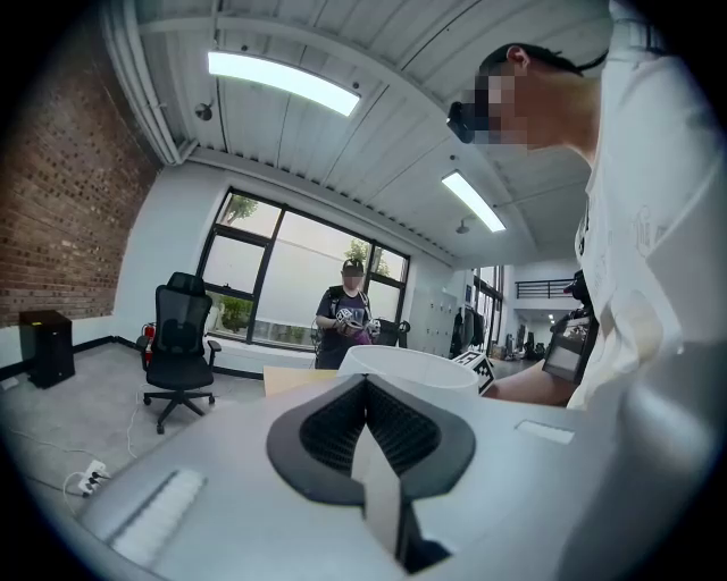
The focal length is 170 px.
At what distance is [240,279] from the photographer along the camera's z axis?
7.014 ft

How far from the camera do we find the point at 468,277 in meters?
4.362

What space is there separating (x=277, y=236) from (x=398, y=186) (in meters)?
1.893

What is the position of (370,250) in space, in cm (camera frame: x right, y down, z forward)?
(14.5, -71.5, 318.4)

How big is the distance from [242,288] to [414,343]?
115.08 inches

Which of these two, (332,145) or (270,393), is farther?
(332,145)

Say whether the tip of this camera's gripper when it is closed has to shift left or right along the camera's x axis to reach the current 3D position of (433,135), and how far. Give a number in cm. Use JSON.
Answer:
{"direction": "right", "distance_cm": 65.5}

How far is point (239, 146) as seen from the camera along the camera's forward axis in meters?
1.574

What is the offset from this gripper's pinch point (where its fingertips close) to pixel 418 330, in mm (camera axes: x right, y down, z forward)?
(982, 715, 2828)

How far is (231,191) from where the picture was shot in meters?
2.036

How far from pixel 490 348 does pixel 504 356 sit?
695 mm

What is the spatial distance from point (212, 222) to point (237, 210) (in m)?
0.422

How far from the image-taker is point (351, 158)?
1742mm

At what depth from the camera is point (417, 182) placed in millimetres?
1913

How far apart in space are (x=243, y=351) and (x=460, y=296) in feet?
15.459

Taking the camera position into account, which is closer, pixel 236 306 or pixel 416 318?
pixel 236 306

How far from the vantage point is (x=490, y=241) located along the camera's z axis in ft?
8.900

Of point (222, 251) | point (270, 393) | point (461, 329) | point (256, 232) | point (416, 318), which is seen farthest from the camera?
point (461, 329)

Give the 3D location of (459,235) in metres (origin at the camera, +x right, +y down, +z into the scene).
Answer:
(1.776, -0.973, 2.853)

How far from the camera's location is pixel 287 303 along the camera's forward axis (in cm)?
245.5

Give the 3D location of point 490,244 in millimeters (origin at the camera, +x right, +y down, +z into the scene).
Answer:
(2437, -837, 2805)

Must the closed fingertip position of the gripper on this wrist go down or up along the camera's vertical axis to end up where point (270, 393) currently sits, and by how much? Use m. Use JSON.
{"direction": "down", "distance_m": 0.388}

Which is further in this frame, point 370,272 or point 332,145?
point 370,272

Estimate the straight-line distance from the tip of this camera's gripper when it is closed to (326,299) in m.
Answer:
1.302

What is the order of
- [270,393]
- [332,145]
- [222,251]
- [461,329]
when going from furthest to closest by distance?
[461,329]
[222,251]
[332,145]
[270,393]

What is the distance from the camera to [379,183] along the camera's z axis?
2090mm

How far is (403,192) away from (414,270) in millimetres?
1696
